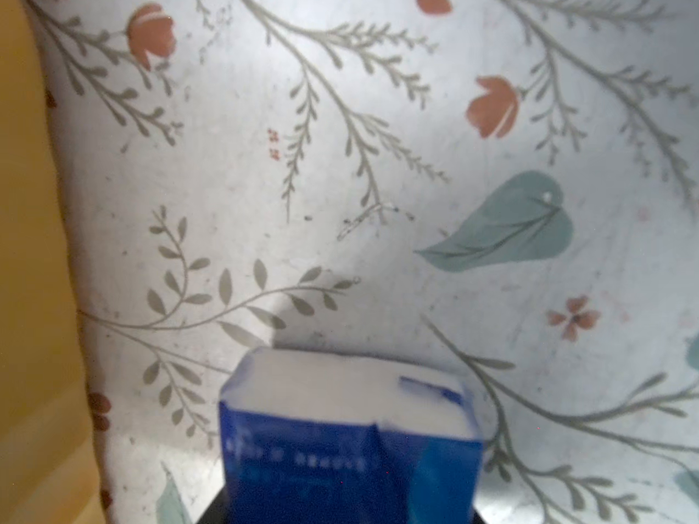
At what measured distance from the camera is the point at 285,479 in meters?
0.07

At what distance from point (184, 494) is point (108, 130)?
94 millimetres

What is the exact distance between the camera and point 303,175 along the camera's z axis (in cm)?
8.8

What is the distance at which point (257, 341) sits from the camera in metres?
0.10

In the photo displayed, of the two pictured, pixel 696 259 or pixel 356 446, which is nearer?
pixel 356 446

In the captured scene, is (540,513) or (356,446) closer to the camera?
(356,446)

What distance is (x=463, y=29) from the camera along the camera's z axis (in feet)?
0.27

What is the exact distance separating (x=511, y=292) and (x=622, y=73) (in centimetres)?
4.9

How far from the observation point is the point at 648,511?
0.322 ft

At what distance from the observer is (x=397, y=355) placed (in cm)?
9.4

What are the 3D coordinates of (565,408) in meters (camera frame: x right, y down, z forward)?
(0.056, 0.035, 0.094)

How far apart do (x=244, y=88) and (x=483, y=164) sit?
5.6cm

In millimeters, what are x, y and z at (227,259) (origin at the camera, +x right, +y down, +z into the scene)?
(-31, 0, 92)

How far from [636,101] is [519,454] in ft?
0.27

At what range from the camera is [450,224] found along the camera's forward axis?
0.09 metres

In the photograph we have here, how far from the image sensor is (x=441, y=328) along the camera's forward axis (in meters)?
0.09

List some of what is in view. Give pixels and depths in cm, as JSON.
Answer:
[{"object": "dark blue tissue packet", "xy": [347, 461], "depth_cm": 6.5}]
